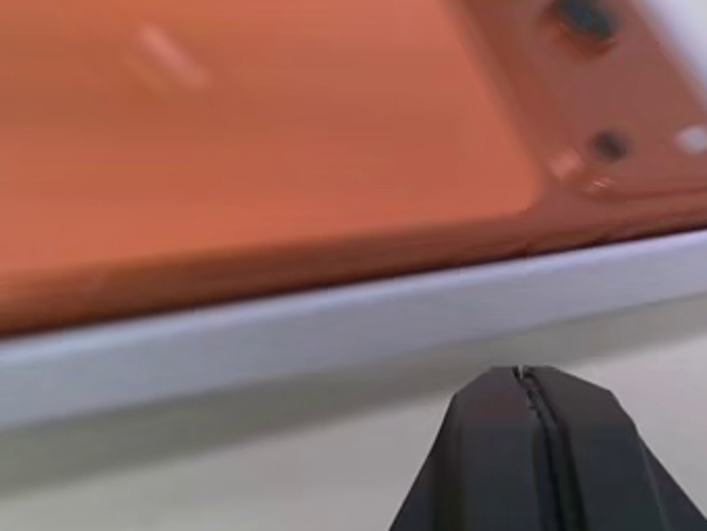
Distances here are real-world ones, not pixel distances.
spatial distance pixel (200, 330) to pixel (679, 115) ... 110 mm
spatial distance pixel (633, 517) to pixel (79, 482) ... 93 mm
spatial distance pixel (482, 252) to pixel (633, 459) ... 74 mm
how much farther pixel (79, 482) is than pixel (633, 517) ... 66 mm
camera-to-pixel (316, 303) distance ... 128 mm
nearer item, pixel (482, 252) vs pixel (679, 115) ... pixel (482, 252)
pixel (633, 459) camera depth ... 69 mm
pixel (200, 330) camera distance ... 124 mm
